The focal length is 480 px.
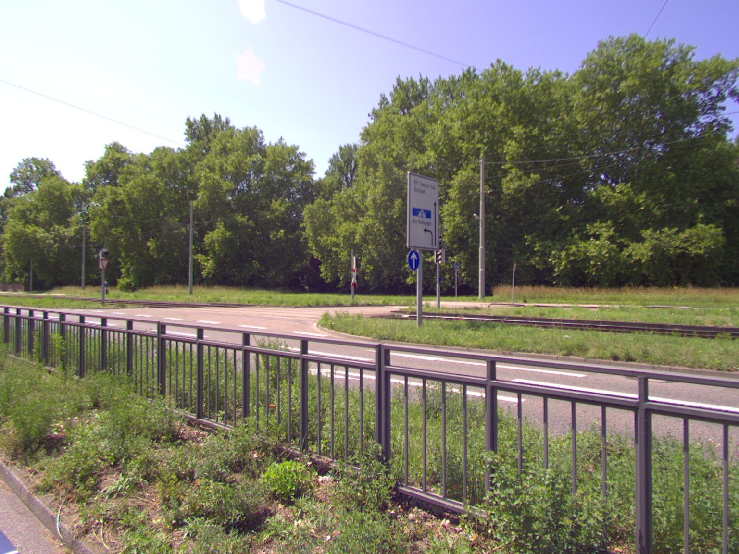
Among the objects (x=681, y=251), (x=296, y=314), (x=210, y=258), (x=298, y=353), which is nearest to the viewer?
(x=298, y=353)

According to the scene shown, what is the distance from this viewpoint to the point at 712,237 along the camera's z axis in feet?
121

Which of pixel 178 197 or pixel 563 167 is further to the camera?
pixel 178 197

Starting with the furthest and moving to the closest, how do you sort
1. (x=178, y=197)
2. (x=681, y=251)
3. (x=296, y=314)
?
(x=178, y=197)
(x=681, y=251)
(x=296, y=314)

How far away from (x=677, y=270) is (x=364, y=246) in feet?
87.7

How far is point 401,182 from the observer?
160ft

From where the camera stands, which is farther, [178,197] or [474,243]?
[178,197]

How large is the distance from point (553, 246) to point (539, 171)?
7961 mm

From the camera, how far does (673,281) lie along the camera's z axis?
40.0 metres

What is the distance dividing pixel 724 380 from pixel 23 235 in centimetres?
9441

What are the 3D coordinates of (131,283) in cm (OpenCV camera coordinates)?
(-3466, 99, 6856)

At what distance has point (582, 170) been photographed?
44629 millimetres

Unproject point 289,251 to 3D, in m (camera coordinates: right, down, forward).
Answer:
(-10.69, -3.27, 63.12)

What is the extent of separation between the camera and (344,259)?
61.0 m

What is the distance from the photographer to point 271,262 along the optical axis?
63.4m

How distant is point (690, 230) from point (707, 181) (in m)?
6.49

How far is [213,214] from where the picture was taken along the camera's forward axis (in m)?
65.3

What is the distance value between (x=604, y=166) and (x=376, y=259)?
72.6ft

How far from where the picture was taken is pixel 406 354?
1140cm

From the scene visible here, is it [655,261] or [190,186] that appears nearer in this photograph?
[655,261]

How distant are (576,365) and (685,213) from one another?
1460 inches

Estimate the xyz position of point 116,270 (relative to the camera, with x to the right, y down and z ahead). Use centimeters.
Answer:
(-4201, -109, 7793)

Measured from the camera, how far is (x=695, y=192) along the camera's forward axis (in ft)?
131
